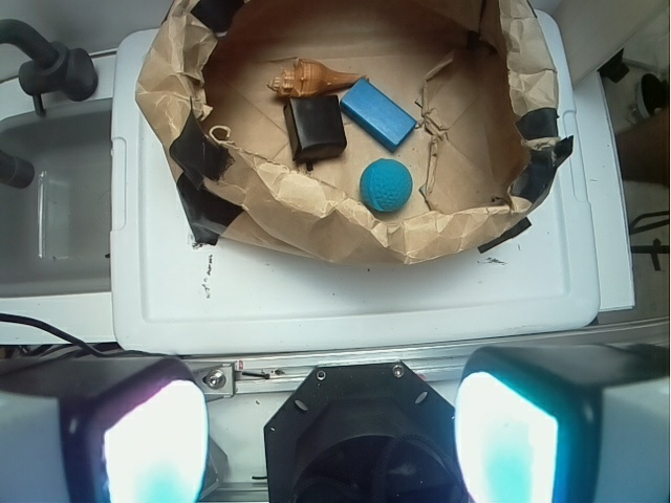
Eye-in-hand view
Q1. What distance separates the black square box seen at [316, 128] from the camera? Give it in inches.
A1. Approximately 10.7 in.

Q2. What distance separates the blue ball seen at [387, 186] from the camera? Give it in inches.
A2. Approximately 10.5 in.

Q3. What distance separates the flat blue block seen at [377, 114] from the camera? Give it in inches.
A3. Approximately 11.3 in.

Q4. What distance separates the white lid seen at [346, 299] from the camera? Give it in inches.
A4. Approximately 11.2 in.

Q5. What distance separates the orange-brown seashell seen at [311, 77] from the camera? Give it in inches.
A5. Approximately 10.9 in.

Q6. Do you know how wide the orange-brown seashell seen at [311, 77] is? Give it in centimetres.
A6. Approximately 2.7 cm.

